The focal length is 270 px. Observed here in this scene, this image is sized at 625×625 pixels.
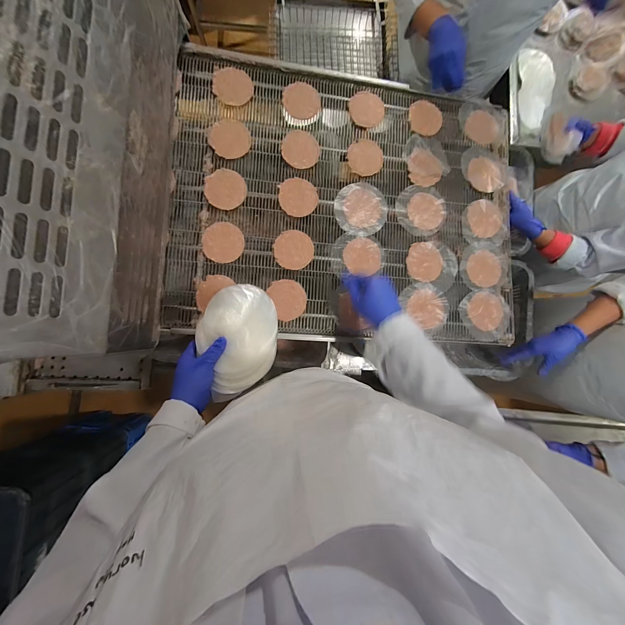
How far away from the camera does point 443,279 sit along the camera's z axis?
0.637 meters

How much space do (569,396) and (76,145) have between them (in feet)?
3.988

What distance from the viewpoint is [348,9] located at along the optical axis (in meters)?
0.998

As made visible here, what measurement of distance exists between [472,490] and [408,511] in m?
0.058

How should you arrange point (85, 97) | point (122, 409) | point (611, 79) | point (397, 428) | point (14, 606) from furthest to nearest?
point (122, 409)
point (611, 79)
point (85, 97)
point (14, 606)
point (397, 428)

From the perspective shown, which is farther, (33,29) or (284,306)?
(284,306)

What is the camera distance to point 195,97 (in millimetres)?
600

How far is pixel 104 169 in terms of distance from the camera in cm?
36.0

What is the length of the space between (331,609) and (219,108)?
786 millimetres

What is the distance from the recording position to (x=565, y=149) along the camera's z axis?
32.11 inches

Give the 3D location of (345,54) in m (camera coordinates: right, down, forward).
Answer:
(0.124, -0.959, 1.016)

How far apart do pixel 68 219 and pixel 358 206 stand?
1.684ft

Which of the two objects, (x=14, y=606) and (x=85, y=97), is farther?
(x=85, y=97)

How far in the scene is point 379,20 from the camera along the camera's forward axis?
103.2cm

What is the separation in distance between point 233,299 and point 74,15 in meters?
0.400

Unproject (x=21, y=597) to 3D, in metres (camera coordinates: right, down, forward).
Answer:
(-0.270, 0.265, 0.253)

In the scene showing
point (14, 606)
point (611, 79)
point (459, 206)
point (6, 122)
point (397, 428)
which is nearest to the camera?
point (397, 428)

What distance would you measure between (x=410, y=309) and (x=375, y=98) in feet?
1.663

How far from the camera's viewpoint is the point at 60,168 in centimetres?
32.0

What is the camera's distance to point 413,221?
0.641 m

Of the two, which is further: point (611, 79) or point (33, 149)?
point (611, 79)

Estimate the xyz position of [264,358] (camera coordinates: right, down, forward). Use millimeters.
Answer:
(-82, 78, 462)

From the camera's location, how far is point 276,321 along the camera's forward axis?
0.473 metres
